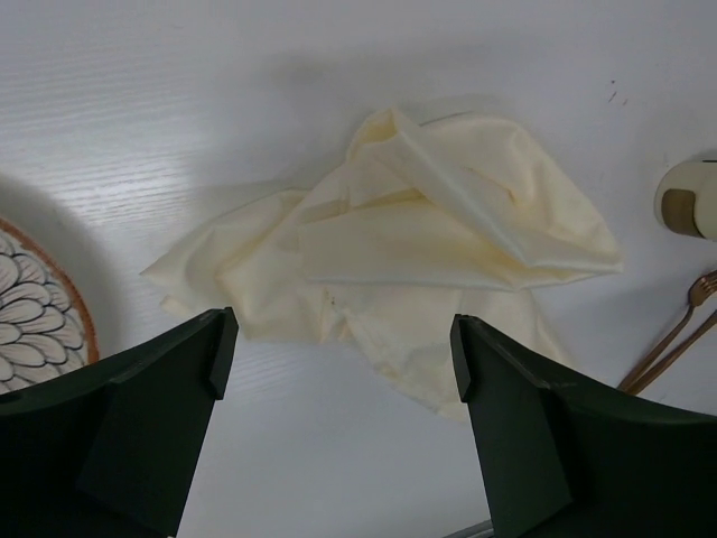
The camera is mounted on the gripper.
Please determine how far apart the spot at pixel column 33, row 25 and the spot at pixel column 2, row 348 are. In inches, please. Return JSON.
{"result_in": 8.0}
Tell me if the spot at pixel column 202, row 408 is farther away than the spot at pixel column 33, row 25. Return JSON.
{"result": false}
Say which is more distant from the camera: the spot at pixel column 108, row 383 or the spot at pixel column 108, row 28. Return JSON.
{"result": "spot at pixel column 108, row 28"}
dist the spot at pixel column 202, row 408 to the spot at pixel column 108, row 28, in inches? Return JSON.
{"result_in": 9.8}
